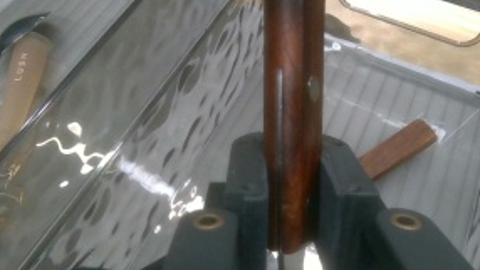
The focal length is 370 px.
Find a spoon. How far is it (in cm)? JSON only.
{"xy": [26, 24], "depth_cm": 23.5}
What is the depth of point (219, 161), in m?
0.210
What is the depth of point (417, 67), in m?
0.240
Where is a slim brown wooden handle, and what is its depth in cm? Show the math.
Position in the image: (413, 138)
Edge pixels: (390, 138), (405, 160)
Span in pixels = sqrt((405 - 390)**2 + (160 - 138)**2) = 27 px
Actual span ~ 1.4 cm
Depth = focal length * actual span / span in pixels = 370 * 1.4 / 27 = 19.2 cm
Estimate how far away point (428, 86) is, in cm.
23.7
